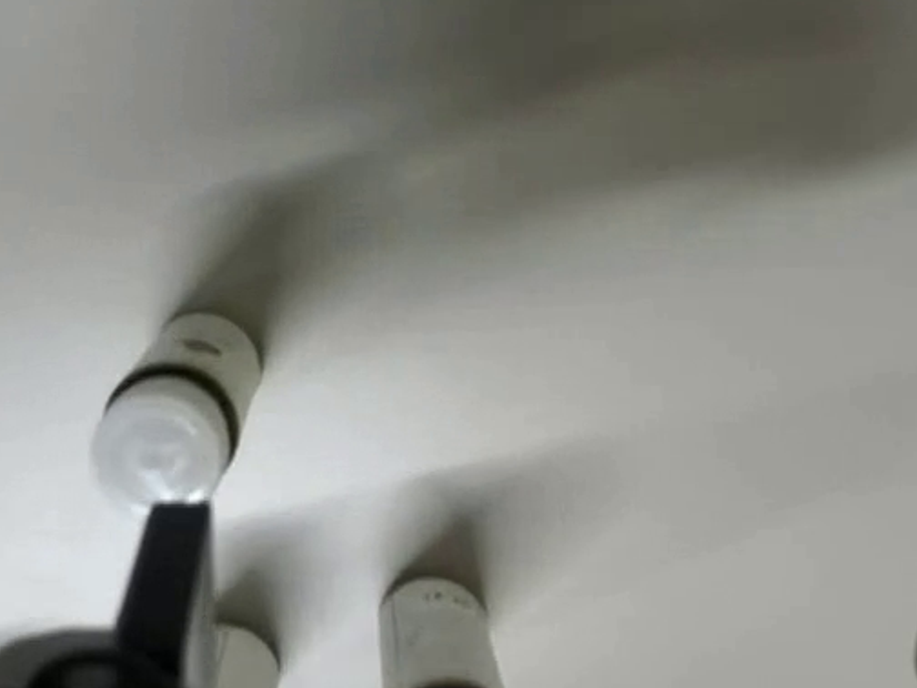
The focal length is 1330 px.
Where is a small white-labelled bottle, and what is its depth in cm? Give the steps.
Location: (170, 423)
Edge pixels: (122, 383), (238, 444)
Size in the image = sqrt((238 - 122)^2 + (444 - 383)^2) = 131 px
Physical size: about 2.2 cm
Depth = focal length * physical size / size in the image = 1330 * 2.2 / 131 = 22.3 cm
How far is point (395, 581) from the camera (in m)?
0.302
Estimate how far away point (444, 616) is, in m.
0.276
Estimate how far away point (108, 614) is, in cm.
30.3
